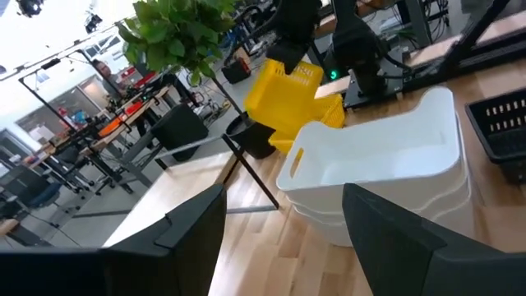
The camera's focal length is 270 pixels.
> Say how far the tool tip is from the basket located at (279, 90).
around 43.3 cm
